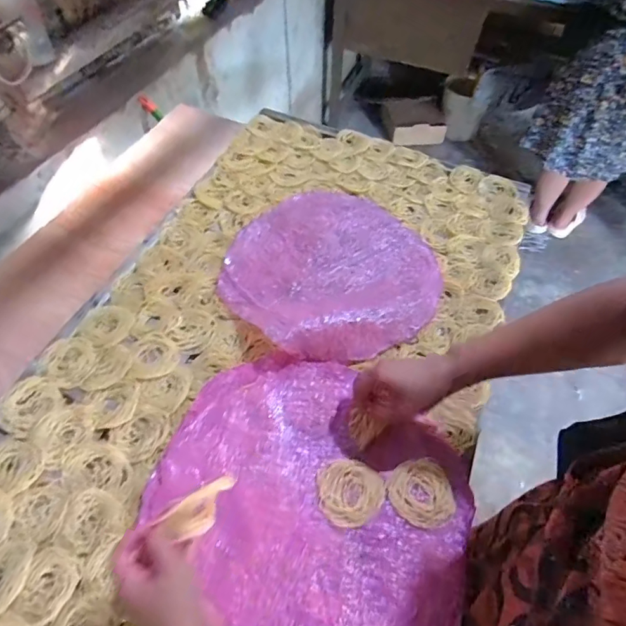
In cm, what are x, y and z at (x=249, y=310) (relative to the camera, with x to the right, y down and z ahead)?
(-9.7, -0.6, 72.1)

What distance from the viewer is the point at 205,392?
25.61 inches

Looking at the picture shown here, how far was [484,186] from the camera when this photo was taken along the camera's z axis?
35.88 inches

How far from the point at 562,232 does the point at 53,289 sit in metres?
1.883

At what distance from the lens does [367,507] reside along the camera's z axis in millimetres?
569

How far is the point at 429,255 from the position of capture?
803 millimetres

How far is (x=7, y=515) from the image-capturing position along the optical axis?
0.571 metres

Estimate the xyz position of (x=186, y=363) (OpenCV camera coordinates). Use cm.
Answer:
(-18.0, 7.1, 67.8)

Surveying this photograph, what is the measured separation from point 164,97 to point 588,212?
5.695 ft

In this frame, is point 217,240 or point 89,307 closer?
point 89,307

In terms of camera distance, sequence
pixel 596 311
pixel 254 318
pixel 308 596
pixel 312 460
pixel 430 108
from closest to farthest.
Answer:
pixel 596 311, pixel 308 596, pixel 312 460, pixel 254 318, pixel 430 108

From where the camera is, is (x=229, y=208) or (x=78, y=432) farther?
(x=229, y=208)

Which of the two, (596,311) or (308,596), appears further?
(308,596)

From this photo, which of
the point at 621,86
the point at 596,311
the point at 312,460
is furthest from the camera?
the point at 621,86

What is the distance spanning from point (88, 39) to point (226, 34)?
459mm

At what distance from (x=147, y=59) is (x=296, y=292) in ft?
2.931

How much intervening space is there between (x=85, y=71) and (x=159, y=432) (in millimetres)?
940

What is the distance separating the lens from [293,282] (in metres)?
0.747

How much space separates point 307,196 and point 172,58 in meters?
0.709

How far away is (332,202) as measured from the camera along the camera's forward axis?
86.8 cm

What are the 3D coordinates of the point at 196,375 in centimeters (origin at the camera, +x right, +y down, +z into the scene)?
(-16.2, 8.6, 66.7)

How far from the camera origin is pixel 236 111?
1.492 metres

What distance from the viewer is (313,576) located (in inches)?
21.00
